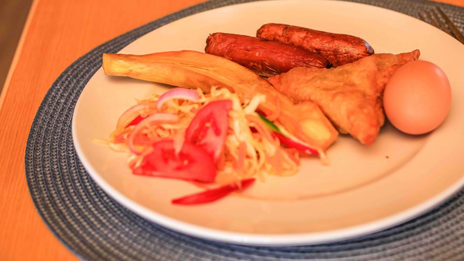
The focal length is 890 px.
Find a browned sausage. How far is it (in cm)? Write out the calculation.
Location: (262, 53)
Edges: (205, 42), (328, 65)
Size in pixels = √((328 - 205)² + (65 - 42)²) = 125 px
Real size ≈ 8.7 cm
Depth = focal length × real size / size in pixels = 890 × 8.7 / 125 = 61.9 cm
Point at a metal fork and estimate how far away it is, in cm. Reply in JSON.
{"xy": [450, 30], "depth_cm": 67.7}
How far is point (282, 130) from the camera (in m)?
0.542
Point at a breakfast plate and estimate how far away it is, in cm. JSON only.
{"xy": [316, 186], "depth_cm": 52.3}
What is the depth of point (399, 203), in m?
0.495
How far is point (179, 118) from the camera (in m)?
0.570
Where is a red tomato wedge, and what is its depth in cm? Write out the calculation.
Location: (213, 193)
Edges: (172, 203), (255, 180)
Size in pixels = √((255 - 172)² + (203 - 180)²) = 86 px
Real size ≈ 4.9 cm
Depth = focal length × real size / size in pixels = 890 × 4.9 / 86 = 50.7 cm
